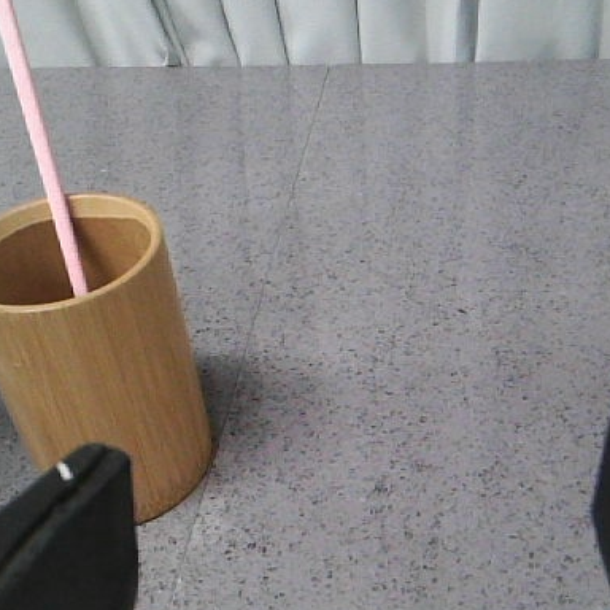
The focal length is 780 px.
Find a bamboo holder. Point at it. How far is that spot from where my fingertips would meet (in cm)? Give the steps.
Where the fingertips would meet: pixel (364, 495), depth ≈ 11.7 cm
Bamboo holder: pixel (86, 355), depth ≈ 29.7 cm
Forward = object depth − fingertip depth = 29.7 − 11.7 = 18.0 cm
Right of the fingertips ≈ -10.1 cm
Down from the fingertips ≈ -0.4 cm
Straight-line distance = √(forward² + right² + down²) = √(18.0² + (-10.1)² + (-0.4)²) = 20.6 cm
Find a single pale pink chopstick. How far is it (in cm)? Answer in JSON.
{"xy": [42, 142], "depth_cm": 32.6}
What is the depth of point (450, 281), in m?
0.485
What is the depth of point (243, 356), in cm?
44.2
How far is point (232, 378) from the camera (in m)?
0.429
